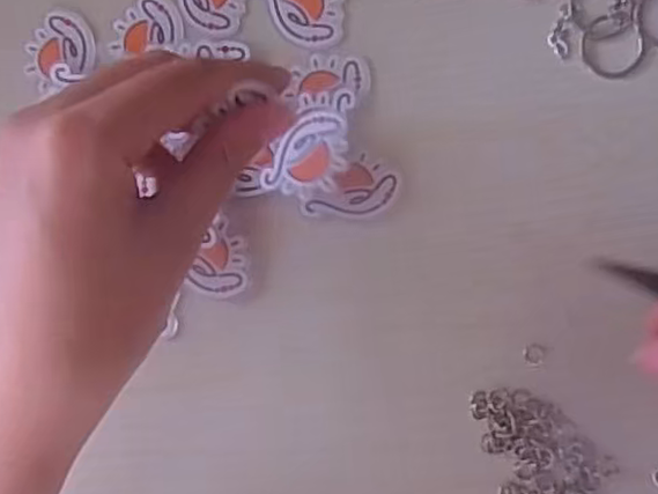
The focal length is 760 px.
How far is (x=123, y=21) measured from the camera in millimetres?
310

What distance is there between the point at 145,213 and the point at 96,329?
3.5cm

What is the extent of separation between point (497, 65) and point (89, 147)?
17.2 cm

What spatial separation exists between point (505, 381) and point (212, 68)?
160 millimetres

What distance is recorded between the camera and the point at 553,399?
287 millimetres

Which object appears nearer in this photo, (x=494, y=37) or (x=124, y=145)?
(x=124, y=145)

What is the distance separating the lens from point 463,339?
0.290m

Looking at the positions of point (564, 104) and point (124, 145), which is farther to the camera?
point (564, 104)

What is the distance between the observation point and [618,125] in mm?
294

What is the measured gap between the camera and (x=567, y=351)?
0.287 meters

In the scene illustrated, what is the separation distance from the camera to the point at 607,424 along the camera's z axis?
285mm

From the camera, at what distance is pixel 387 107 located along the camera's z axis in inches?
11.78

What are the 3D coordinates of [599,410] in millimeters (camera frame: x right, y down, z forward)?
(101, 61, 285)

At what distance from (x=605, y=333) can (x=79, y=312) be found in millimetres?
191

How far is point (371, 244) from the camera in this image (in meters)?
0.294

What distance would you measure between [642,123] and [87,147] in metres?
0.210

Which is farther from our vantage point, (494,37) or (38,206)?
(494,37)

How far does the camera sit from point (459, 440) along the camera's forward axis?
0.944 feet

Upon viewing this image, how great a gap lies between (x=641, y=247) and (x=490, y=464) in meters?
0.099

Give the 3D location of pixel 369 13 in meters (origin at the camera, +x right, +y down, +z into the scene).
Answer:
(0.016, -0.093, 0.303)

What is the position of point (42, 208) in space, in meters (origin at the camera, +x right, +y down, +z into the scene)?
(-0.072, -0.010, 0.189)
